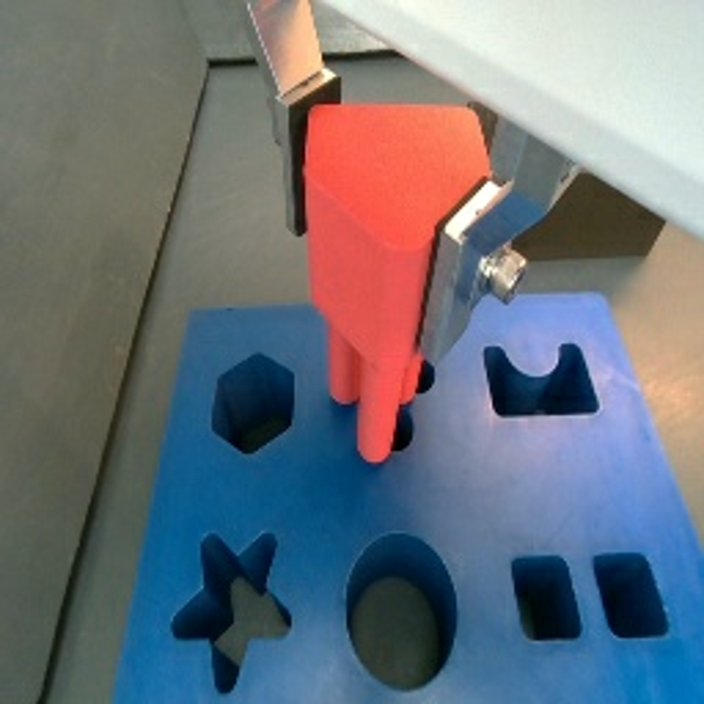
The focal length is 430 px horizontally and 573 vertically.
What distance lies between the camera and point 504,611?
6.50 inches

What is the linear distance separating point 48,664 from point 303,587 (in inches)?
5.42

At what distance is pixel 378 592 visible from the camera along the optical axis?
214 millimetres

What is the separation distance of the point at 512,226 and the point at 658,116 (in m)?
0.04

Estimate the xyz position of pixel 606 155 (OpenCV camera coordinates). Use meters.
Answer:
(0.041, -0.023, 0.067)

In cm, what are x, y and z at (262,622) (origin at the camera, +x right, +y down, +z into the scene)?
(-4.0, 9.9, 21.2)

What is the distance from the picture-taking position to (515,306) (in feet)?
0.77

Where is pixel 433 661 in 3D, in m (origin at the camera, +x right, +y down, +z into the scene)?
(0.042, 0.108, 0.200)

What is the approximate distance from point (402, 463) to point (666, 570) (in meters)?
0.11

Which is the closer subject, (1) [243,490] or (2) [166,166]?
(1) [243,490]

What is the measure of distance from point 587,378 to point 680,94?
174 mm

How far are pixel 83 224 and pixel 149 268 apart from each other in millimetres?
55

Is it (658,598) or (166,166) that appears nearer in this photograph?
(658,598)

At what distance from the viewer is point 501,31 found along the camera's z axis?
0.235 feet

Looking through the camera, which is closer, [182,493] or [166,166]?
[182,493]

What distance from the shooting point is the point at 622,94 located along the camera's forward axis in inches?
2.52

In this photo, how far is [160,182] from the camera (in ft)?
1.15

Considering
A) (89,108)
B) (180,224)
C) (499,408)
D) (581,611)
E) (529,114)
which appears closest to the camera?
(529,114)

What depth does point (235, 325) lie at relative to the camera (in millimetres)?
234

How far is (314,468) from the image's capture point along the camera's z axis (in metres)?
0.20

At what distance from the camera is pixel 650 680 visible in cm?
15.3

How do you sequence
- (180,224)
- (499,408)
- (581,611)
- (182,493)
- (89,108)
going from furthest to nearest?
(180,224) > (89,108) > (499,408) > (182,493) > (581,611)

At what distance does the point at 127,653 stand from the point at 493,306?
0.21 metres
